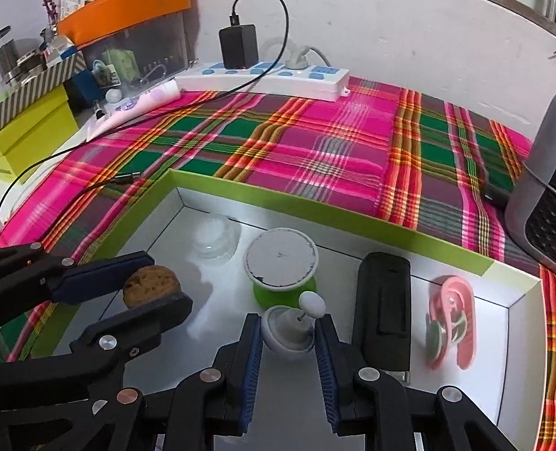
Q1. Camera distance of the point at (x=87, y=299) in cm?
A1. 10.8 centimeters

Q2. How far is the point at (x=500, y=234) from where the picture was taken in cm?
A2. 15.7 centimeters

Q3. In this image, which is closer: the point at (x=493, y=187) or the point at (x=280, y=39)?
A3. The point at (x=493, y=187)

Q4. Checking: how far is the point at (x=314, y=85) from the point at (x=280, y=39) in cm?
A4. 22.1 centimeters

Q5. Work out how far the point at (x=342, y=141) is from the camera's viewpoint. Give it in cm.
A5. 24.2 centimeters

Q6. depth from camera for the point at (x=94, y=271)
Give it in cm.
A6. 10.8 centimeters

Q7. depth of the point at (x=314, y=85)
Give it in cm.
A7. 29.8 centimeters

